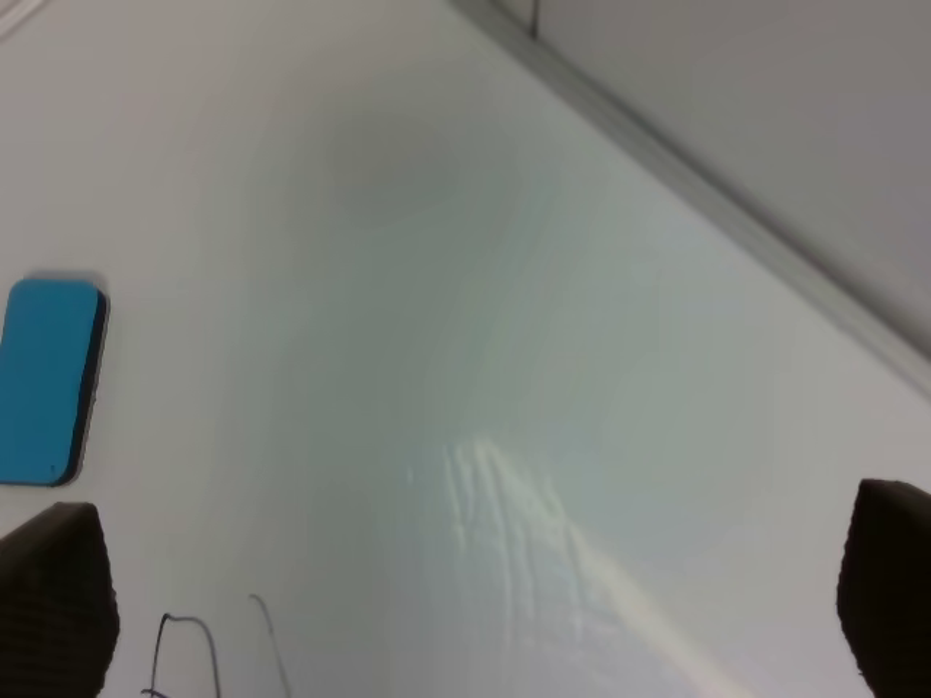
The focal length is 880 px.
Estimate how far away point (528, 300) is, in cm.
49.5
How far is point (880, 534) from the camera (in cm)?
11.2
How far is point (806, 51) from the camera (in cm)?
40.2
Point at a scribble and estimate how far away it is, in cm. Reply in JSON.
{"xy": [214, 646], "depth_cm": 43.3}
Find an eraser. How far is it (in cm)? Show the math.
Location: (51, 383)
Opposite edges: (35, 486), (60, 278)
Size in the image = √((60 - 35)² + (486 - 278)²) = 209 px
Real size ≈ 11.6 cm
Distance = focal length · real size / size in the image = 880 · 11.6 / 209 = 48.8 cm
